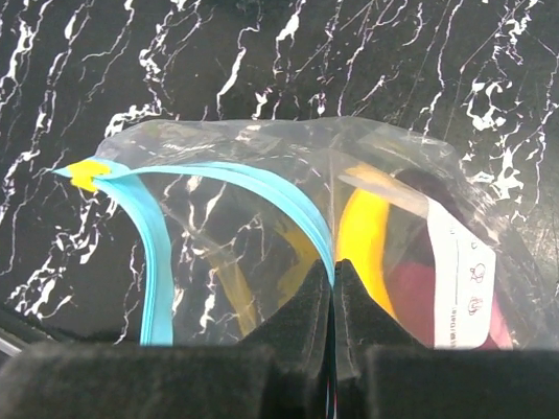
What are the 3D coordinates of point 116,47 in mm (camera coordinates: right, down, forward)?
(-160, -162, 475)

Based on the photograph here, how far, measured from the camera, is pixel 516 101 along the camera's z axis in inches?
13.24

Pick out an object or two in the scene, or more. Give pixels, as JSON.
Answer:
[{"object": "zip-top bag", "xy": [240, 155]}, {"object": "zipper", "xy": [156, 258]}]

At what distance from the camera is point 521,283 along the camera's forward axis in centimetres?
31.7

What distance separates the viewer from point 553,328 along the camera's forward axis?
30.7 centimetres

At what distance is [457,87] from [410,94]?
0.038 meters

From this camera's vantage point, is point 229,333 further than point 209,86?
No

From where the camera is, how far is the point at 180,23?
1.485ft

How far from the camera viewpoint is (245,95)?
0.419 m

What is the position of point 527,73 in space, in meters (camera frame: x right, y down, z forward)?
(0.196, -0.108, 0.336)

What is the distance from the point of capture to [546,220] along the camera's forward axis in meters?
0.319

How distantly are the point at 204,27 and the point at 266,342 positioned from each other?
16.38 inches

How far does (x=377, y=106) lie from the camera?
375 mm

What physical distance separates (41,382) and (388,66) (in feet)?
1.254

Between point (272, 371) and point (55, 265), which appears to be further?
point (55, 265)

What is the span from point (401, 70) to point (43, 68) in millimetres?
372

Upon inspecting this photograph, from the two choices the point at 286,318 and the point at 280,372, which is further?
the point at 286,318

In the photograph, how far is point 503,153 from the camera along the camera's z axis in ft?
1.100
